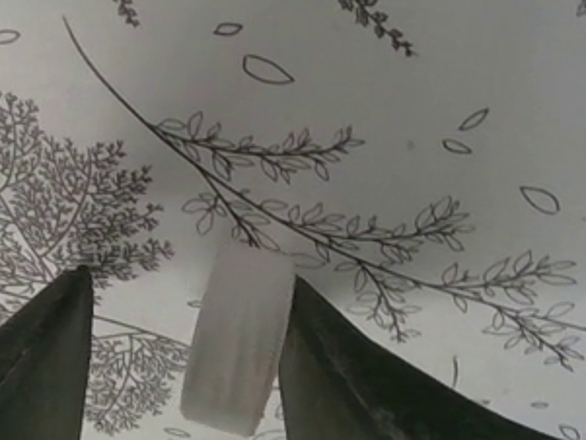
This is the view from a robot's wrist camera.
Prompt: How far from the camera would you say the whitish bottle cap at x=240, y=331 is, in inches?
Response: 5.4

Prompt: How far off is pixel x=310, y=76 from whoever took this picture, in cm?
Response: 12.3

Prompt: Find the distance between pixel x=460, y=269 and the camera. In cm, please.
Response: 14.6

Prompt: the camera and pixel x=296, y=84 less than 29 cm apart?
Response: yes

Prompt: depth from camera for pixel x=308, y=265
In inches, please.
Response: 5.8

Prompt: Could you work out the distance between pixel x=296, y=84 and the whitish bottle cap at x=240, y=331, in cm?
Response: 4.4

